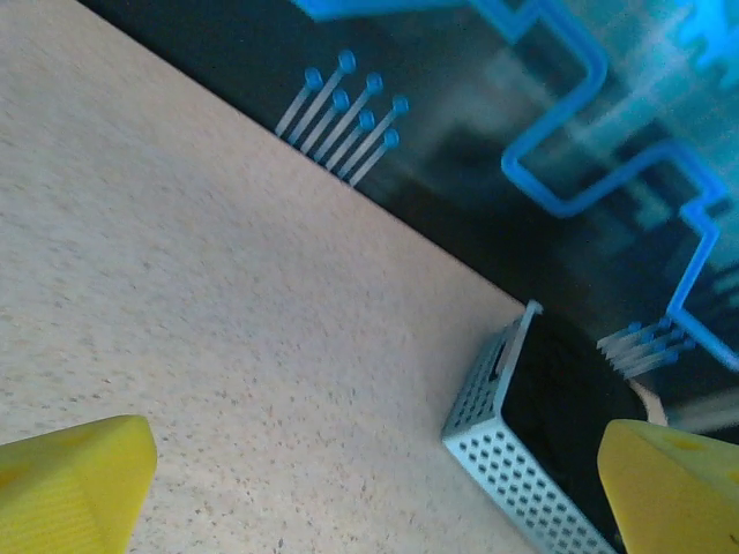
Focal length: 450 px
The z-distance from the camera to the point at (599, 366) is 50.9 cm.
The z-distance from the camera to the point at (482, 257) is 64.5 cm.
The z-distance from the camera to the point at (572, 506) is 39.5 cm.
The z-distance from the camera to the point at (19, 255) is 30.4 cm.
